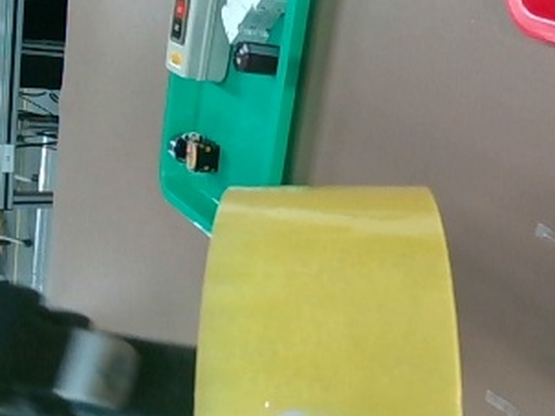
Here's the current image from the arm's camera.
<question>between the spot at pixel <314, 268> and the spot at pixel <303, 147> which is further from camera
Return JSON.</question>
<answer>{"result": "spot at pixel <303, 147>"}</answer>
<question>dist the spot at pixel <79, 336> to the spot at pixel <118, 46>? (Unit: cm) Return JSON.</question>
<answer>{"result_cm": 100.9}</answer>
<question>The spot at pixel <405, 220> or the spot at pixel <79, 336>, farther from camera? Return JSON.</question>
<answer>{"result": "spot at pixel <79, 336>"}</answer>
